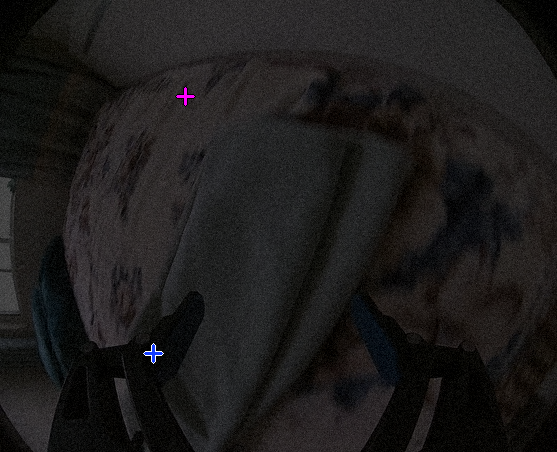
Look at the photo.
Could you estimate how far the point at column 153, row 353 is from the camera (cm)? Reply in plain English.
From the lens, the point at column 153, row 353 is about 6.3 centimeters away.
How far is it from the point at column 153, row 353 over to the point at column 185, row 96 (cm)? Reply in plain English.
As the crow flies, the point at column 153, row 353 to the point at column 185, row 96 is 44.7 centimeters.
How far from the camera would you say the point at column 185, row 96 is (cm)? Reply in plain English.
Measured from the camera, the point at column 185, row 96 is 33.3 centimeters away.
